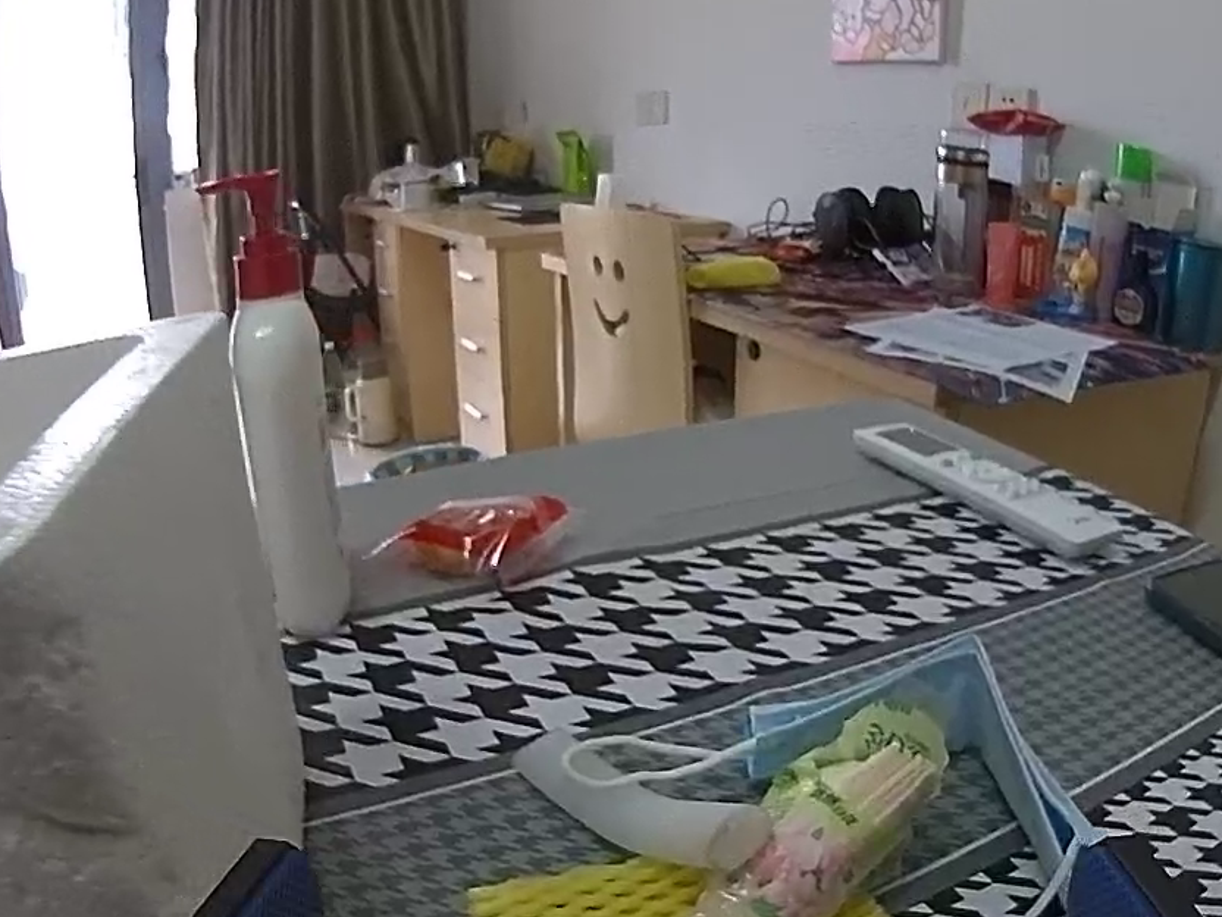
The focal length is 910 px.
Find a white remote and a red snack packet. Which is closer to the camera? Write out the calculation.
White remote: at (996, 482), depth: about 50.8 cm
Red snack packet: at (479, 534), depth: about 42.3 cm
Depths: 42.3 < 50.8
Closer: red snack packet
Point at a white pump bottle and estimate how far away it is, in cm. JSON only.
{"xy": [284, 426], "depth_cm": 33.4}
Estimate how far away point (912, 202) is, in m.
1.35
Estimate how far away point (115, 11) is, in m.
2.58
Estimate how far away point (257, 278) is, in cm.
32.2
